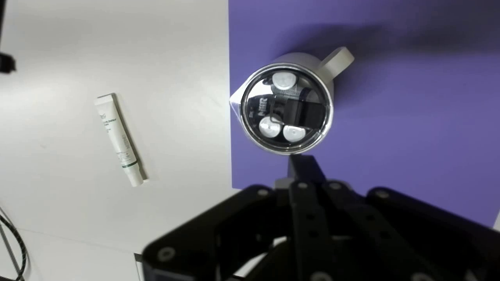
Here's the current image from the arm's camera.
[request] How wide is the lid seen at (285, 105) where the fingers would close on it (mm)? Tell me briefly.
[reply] Around 78 mm, I'd say.
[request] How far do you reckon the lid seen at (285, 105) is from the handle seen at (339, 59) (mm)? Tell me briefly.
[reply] roughly 59 mm
